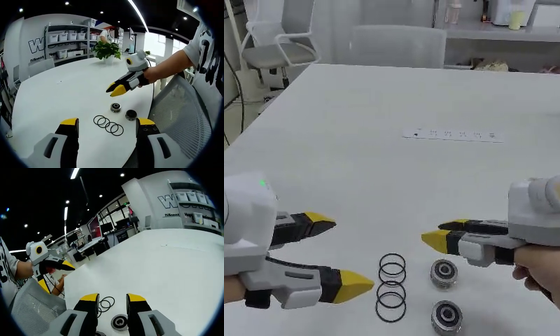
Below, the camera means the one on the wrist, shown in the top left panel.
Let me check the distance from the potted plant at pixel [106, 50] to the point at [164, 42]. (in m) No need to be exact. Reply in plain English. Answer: Straight-line distance, the potted plant at pixel [106, 50] to the point at [164, 42]: 5.28 m.
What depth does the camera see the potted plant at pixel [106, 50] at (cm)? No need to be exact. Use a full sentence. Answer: Relative to the camera, the potted plant at pixel [106, 50] sits at a depth of 83 cm.
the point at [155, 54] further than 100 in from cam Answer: Yes.
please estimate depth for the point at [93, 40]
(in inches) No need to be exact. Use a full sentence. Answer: Relative to the camera, the point at [93, 40] sits at a depth of 96 in.
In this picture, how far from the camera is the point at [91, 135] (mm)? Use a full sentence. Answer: The point at [91, 135] is at a depth of 188 mm.
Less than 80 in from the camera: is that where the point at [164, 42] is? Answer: No.
